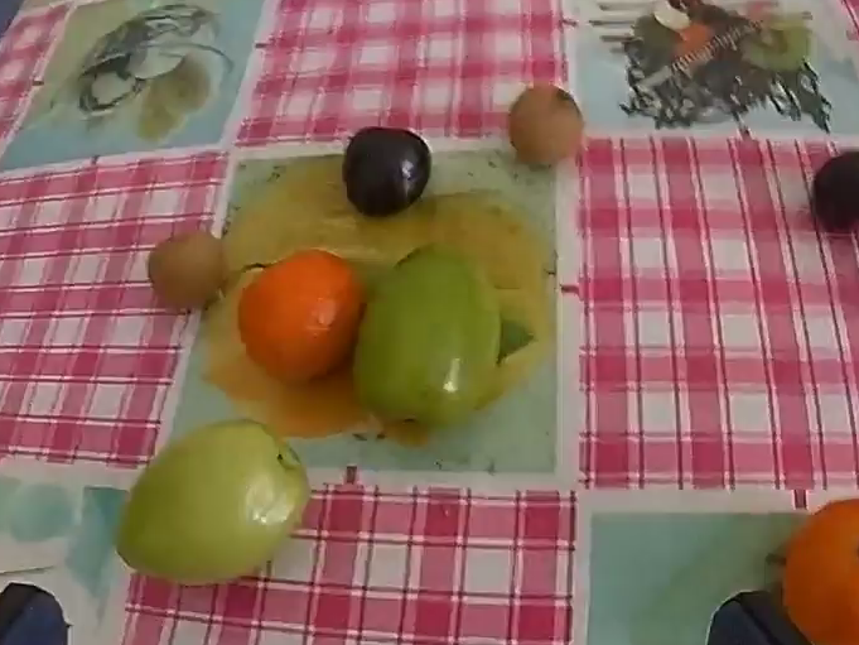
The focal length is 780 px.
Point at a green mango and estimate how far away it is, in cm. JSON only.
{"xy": [426, 355], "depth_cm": 19.0}
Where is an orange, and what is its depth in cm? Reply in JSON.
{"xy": [300, 309], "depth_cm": 20.2}
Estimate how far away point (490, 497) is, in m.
0.20
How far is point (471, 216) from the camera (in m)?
0.24
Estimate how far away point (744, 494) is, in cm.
18.5
